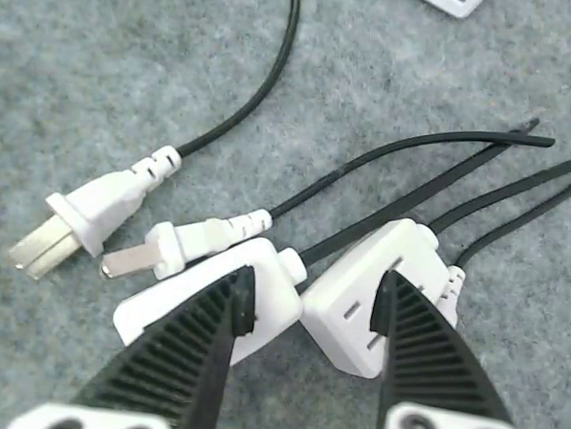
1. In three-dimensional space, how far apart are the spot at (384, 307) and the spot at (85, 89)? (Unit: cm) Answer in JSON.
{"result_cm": 11.3}
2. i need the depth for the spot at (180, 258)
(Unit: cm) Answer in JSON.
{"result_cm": 12.0}
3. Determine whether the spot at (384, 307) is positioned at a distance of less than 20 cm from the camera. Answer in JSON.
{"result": true}
